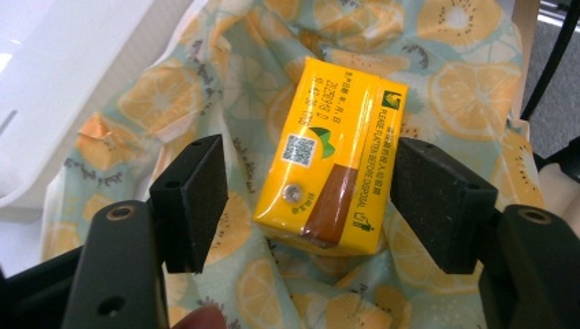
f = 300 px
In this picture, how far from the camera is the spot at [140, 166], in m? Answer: 0.19 meters
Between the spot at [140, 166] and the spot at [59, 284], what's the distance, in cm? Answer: 13 centimeters
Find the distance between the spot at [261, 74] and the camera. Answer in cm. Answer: 18 centimeters
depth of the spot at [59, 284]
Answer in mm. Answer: 64 millimeters
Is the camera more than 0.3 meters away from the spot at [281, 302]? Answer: No
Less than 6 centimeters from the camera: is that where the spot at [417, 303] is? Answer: No
